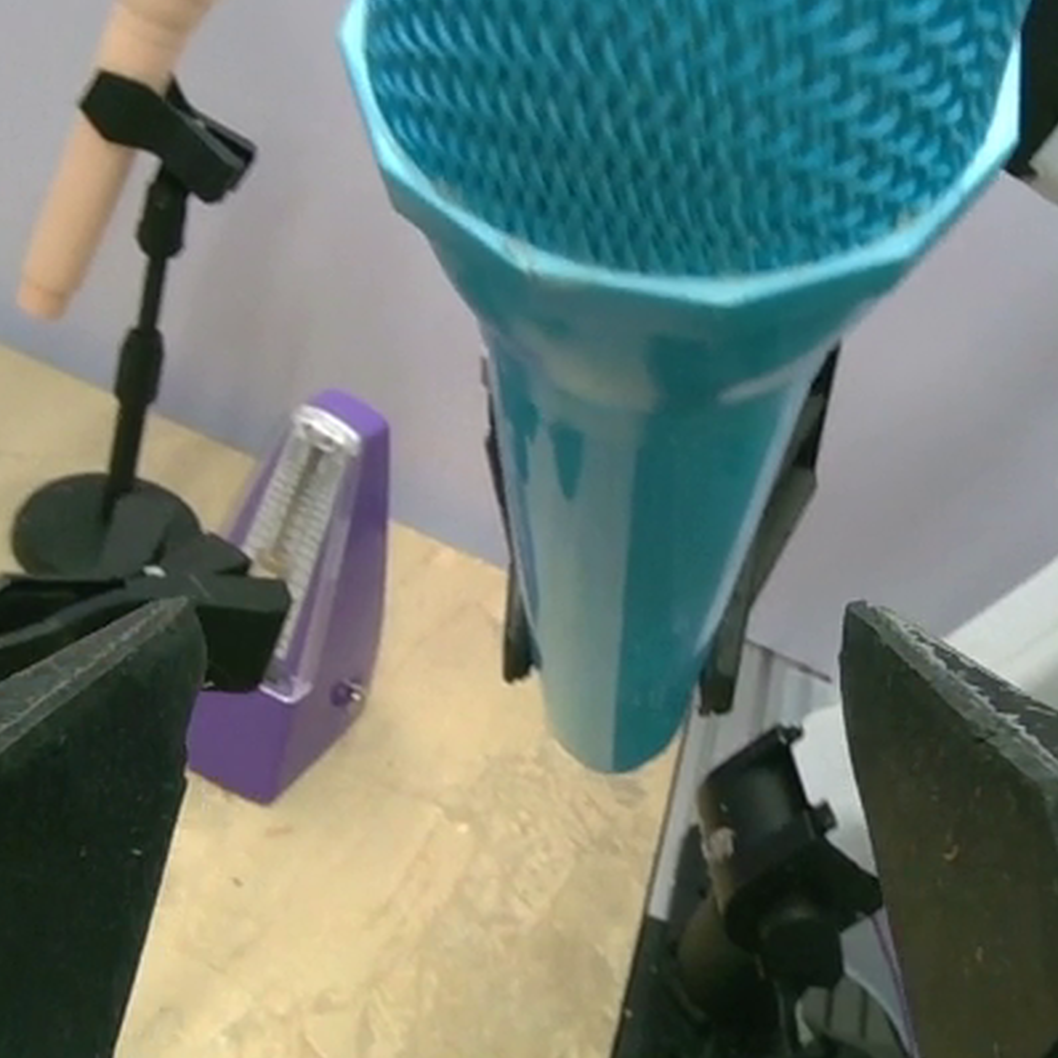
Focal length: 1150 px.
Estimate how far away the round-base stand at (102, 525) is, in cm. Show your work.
Physical size ≈ 10.5 cm
Opposite edges: (14, 525), (200, 525)
Apparent size = 200 − 14 = 186 px
Depth = focal length × physical size / apparent size = 1150 × 10.5 / 186 = 64.9 cm
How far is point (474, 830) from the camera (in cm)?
61.3
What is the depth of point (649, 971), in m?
0.567
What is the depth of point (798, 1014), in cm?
55.1
